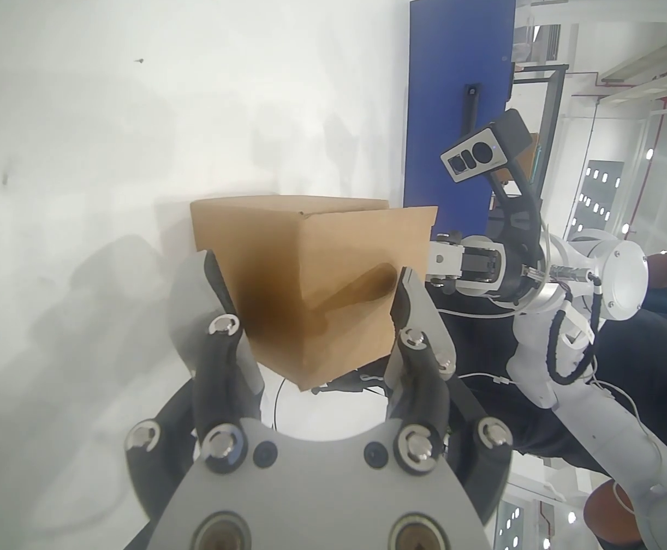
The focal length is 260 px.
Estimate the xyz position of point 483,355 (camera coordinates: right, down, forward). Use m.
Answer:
(0.303, 0.163, 0.528)

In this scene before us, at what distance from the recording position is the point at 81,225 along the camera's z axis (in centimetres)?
9.7

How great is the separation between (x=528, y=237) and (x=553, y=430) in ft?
1.590

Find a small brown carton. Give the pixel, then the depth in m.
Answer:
[339, 270], 0.108 m

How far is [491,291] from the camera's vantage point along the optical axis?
230 millimetres

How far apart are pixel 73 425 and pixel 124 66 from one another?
156mm

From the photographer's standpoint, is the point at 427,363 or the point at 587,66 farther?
the point at 587,66

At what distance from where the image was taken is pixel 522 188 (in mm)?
218

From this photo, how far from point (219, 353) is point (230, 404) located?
0.016 meters

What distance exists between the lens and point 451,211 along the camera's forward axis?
485 millimetres

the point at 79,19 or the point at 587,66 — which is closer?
the point at 79,19

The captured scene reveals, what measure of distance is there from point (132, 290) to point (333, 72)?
246mm

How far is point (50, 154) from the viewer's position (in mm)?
84

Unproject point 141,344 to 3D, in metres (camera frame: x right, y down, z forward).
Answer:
(-0.097, 0.035, 0.125)

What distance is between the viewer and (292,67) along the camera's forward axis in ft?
0.614

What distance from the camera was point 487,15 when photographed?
348 mm

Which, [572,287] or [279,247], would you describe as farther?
[572,287]

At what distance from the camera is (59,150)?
8.6 cm
